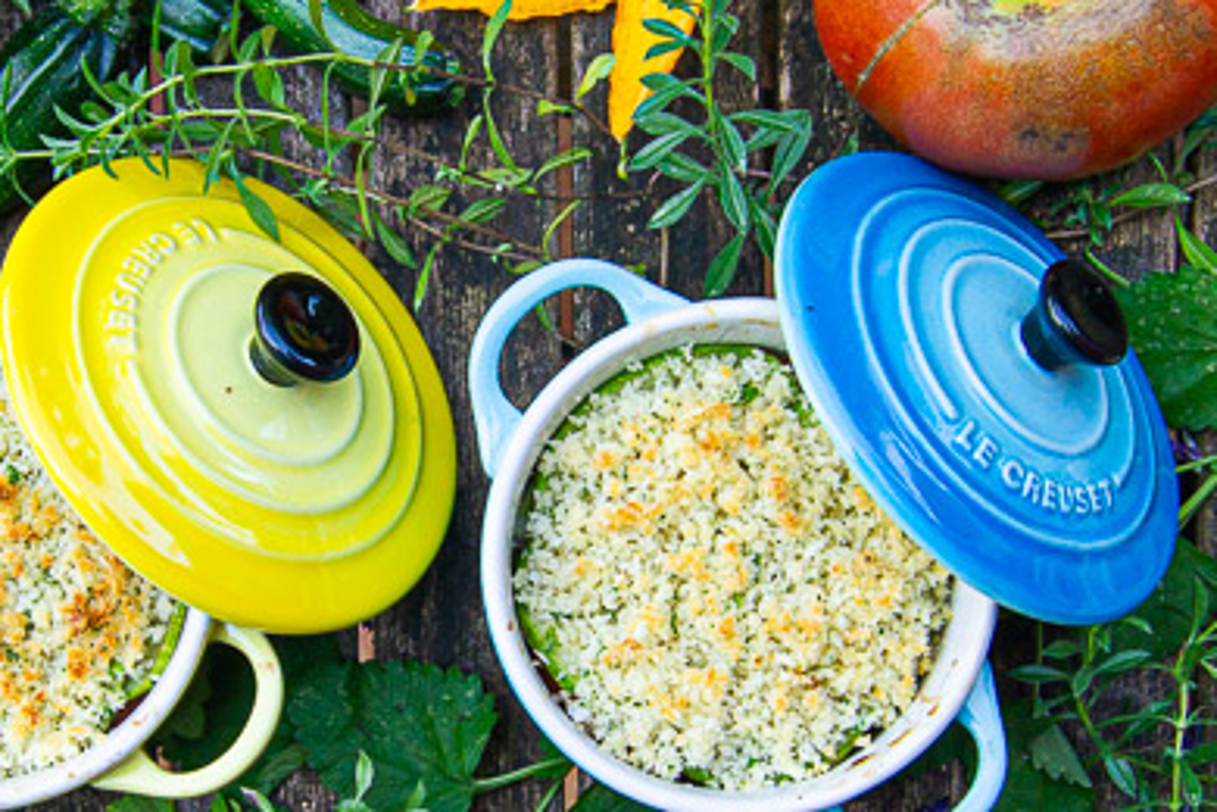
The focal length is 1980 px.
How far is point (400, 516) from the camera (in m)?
0.38
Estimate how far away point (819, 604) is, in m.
0.40
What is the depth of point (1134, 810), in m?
0.42
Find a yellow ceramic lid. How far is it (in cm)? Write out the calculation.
Position in the image: (226, 395)
Edges: (45, 201), (407, 588)
Span in pixels = √((407 - 45)² + (588 - 201)²) = 530 px
Real span ≈ 9.7 cm
Depth = focal length · real span / span in pixels = 1980 · 9.7 / 530 = 36.2 cm
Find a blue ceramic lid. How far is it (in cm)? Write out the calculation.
Position in the image: (978, 385)
Edges: (822, 167), (1134, 604)
Span in pixels = √((1134 - 822)² + (604 - 167)²) = 537 px
Real span ≈ 10.0 cm
Depth = focal length · real span / span in pixels = 1980 · 10.0 / 537 = 36.9 cm
